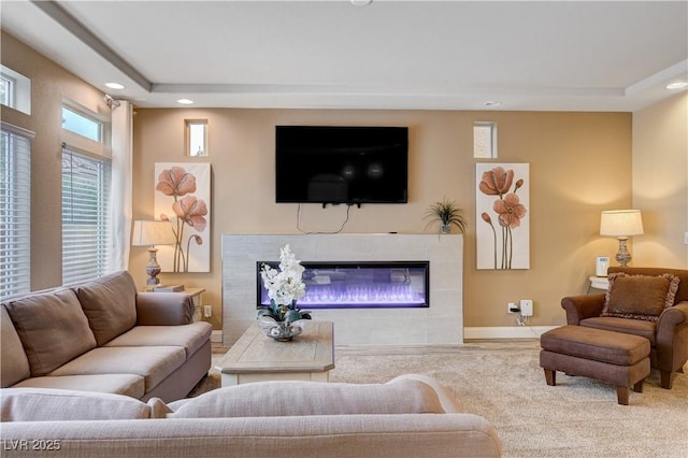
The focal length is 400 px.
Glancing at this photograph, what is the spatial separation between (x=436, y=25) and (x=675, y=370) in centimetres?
323

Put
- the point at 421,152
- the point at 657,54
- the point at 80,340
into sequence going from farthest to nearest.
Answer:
the point at 421,152 > the point at 657,54 > the point at 80,340

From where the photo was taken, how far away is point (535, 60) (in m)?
3.40

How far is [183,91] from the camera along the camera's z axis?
3967 mm

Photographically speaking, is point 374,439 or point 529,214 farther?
point 529,214

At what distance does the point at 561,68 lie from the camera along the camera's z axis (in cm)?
356

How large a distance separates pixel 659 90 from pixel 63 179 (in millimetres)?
5636

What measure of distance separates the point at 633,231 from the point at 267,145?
401 cm

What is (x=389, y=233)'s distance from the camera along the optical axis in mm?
4391

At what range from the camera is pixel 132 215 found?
4406 millimetres

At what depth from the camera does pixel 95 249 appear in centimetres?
391

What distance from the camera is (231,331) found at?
425 centimetres

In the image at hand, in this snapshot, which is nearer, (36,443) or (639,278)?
(36,443)

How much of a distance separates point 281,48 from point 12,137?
203 cm

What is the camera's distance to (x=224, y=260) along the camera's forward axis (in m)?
4.25

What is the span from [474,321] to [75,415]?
4.26 metres

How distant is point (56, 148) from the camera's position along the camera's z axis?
10.7ft

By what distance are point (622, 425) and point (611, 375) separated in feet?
1.29

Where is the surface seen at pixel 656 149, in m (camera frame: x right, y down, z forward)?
(3.40, -0.86, 4.31)

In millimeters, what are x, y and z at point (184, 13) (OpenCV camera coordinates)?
(-1066, -1439, 2639)

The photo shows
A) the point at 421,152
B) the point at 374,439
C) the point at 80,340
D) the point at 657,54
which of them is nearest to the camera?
the point at 374,439

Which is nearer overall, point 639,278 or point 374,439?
point 374,439

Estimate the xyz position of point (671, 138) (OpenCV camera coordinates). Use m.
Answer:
(3.41, -0.95, 4.11)
